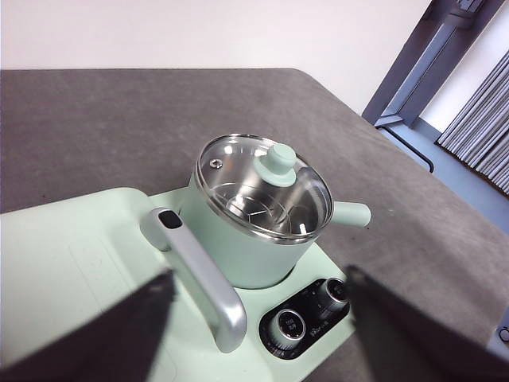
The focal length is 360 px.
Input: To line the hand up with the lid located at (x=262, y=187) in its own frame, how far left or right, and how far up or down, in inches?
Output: right: 0.1 inches; down: 2.3 inches
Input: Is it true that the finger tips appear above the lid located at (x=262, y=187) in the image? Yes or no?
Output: no
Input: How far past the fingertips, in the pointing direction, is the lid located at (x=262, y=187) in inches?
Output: 9.9 inches
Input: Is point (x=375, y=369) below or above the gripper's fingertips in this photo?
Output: below
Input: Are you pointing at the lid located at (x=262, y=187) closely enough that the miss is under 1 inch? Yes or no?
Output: no
